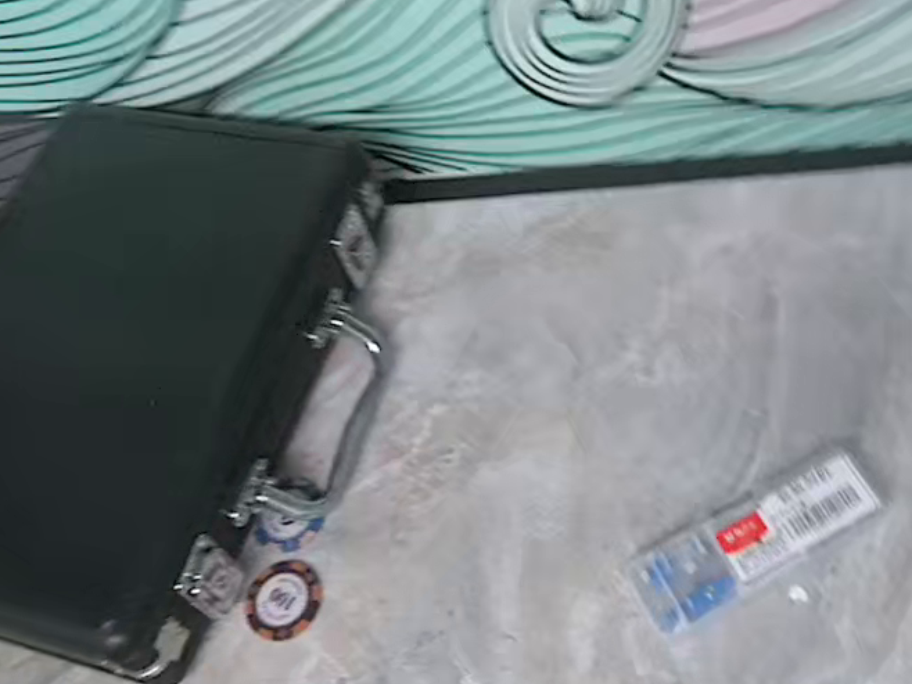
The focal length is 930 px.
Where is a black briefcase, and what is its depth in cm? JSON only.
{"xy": [46, 489], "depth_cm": 45.5}
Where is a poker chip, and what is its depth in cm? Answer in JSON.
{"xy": [287, 586], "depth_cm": 48.8}
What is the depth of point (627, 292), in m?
0.549
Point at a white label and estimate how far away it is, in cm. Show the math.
Pixel: (822, 500)
Edge pixels: (730, 559), (862, 476)
Apparent size = √((862 - 730)² + (559 - 476)²) = 156 px
Real size ≈ 7.9 cm
Depth = focal length × real size / apparent size = 930 × 7.9 / 156 = 47.1 cm
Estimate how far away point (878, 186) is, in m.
0.563
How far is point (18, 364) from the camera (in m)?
0.493
